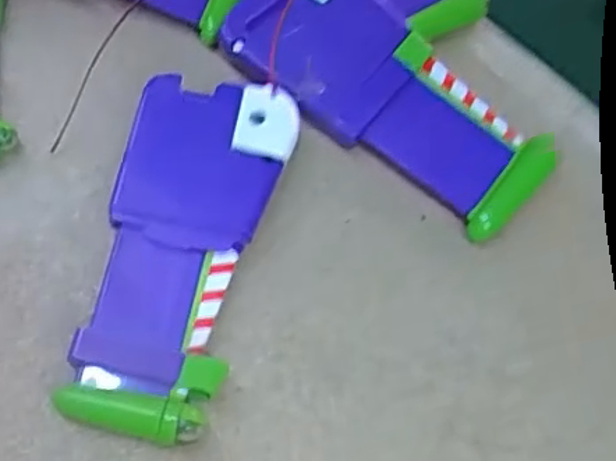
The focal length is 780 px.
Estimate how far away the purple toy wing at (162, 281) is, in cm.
24.4
